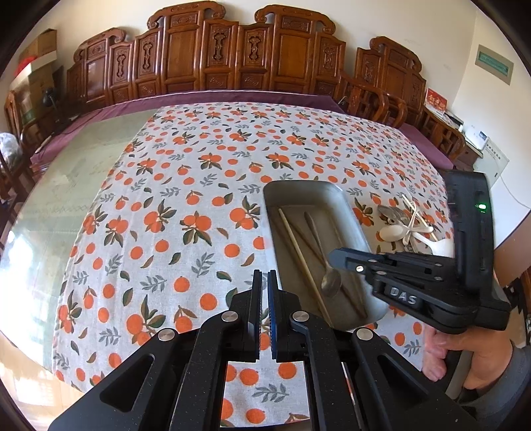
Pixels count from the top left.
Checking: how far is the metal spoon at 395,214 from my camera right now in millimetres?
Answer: 334mm
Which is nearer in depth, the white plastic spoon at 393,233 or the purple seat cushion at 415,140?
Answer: the white plastic spoon
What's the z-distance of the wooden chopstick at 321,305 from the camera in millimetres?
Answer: 233mm
